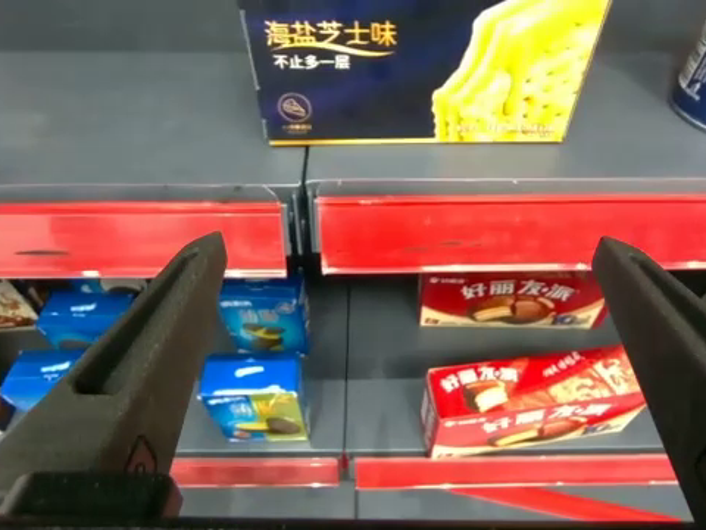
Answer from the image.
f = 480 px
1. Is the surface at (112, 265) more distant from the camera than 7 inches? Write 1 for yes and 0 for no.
1
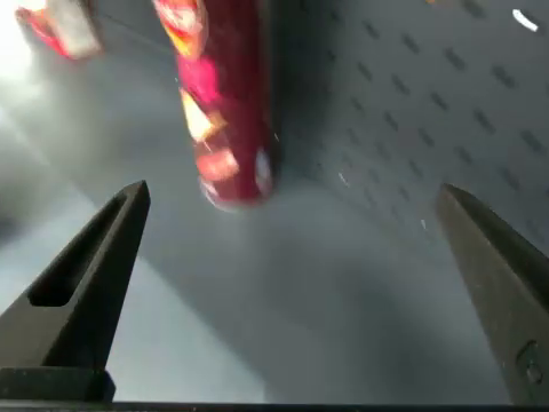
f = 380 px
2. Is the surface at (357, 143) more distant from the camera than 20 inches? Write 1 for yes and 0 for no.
0
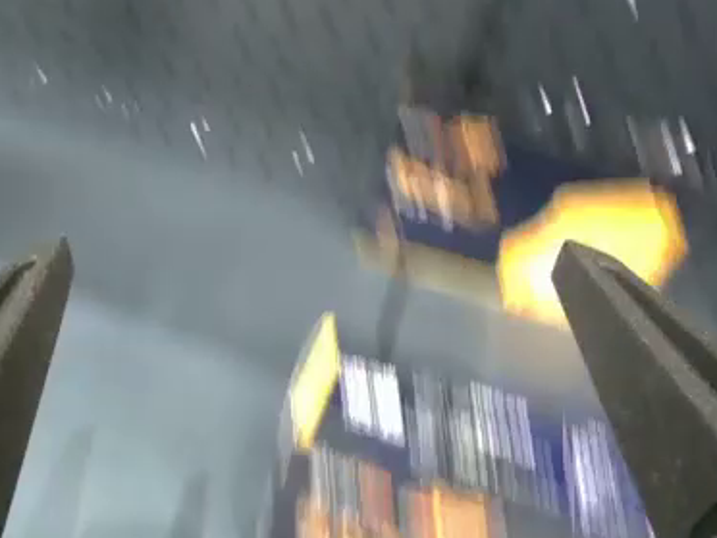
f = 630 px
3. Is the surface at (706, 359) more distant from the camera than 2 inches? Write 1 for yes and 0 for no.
1
